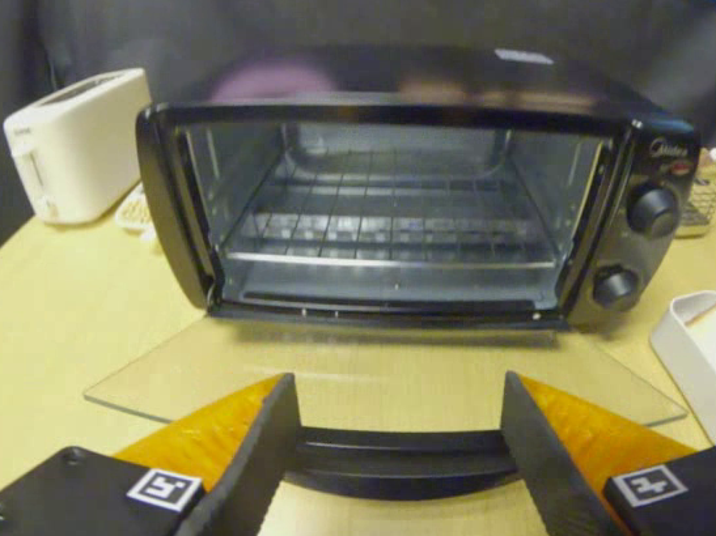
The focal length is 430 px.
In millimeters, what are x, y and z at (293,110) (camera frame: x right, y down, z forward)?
(-33, -87, 196)

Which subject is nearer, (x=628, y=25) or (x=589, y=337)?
(x=589, y=337)

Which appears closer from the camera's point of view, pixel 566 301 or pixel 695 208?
pixel 566 301

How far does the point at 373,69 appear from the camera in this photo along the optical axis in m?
0.248

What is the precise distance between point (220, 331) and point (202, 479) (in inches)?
10.14

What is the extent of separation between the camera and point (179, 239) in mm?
254

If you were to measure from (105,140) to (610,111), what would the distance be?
0.508 m

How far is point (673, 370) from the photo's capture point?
25.3 cm

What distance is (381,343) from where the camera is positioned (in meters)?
0.316

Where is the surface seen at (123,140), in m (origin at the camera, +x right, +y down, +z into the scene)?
(-0.302, -0.170, 0.462)

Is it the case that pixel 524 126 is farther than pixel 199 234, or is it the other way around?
pixel 199 234

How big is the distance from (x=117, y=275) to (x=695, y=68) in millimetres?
966

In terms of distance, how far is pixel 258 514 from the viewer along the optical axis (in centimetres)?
9.4

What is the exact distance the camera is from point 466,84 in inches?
8.66

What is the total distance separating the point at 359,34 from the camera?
571 millimetres

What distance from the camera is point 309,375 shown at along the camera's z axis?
29.7 cm

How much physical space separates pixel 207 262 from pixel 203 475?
0.209 m
